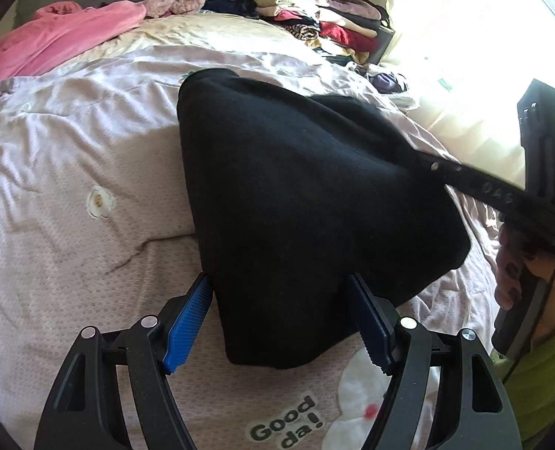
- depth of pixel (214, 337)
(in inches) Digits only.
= 4.8
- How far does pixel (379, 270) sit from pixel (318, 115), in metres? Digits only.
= 0.130
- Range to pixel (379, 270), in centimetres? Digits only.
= 12.9
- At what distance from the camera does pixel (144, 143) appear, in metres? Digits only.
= 0.190
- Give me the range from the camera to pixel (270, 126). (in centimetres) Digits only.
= 14.6
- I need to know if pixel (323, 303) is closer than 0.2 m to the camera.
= Yep
